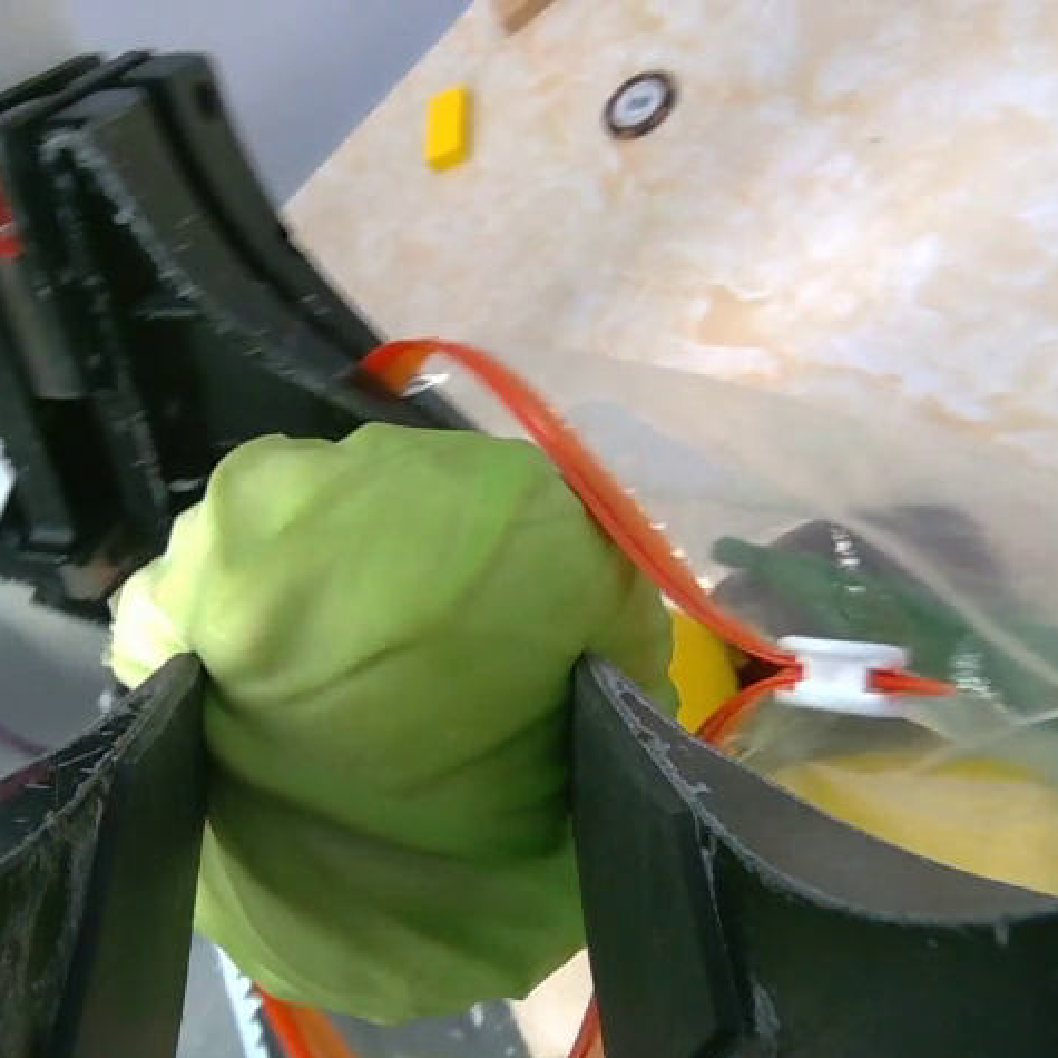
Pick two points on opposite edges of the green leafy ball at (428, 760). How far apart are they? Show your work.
Physical span ~ 8.8 cm
Opposite edges: (324, 439), (506, 999)
Span in pixels = sqrt((506 - 324)**2 + (999 - 439)**2) = 589 px
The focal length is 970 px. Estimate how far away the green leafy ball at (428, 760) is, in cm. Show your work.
Depth = focal length * physical span / span in pixels = 970 * 8.8 / 589 = 14.5 cm
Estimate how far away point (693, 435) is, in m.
0.419
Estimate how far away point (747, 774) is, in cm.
9.7
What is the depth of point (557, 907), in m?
0.142
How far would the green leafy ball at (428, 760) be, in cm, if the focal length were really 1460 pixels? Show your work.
Depth = focal length * physical span / span in pixels = 1460 * 8.8 / 589 = 21.8 cm
